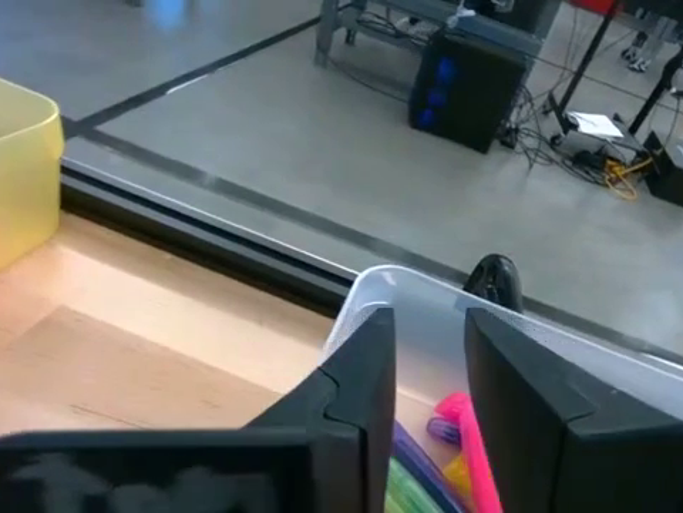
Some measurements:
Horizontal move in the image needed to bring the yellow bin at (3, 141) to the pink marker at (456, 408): right.
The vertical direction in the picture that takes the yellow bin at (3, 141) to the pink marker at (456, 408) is down.
